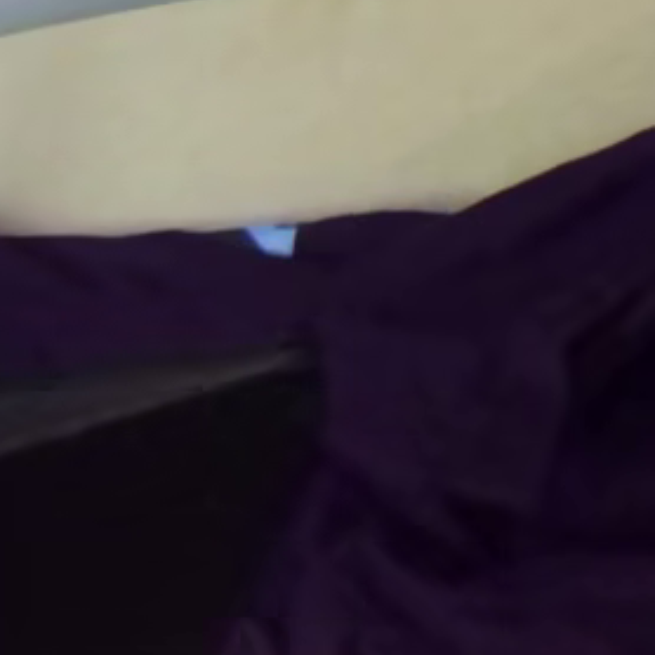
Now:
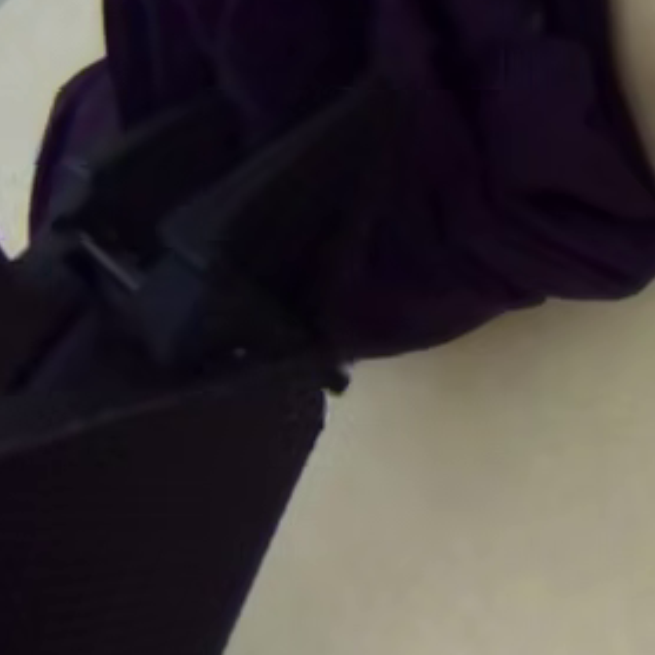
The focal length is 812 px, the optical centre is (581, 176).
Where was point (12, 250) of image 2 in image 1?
hidden
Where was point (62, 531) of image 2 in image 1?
on the gripper
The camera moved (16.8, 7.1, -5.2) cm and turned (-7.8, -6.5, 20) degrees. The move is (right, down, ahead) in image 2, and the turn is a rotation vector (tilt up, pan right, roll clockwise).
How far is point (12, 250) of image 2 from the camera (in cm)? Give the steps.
Match in image 1: hidden, so can't triangulate
Depth ≈ 43.4 cm
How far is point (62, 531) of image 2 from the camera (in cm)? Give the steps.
Match in image 1: it moves with the camera, so can't triangulate
Depth ≈ 5.2 cm
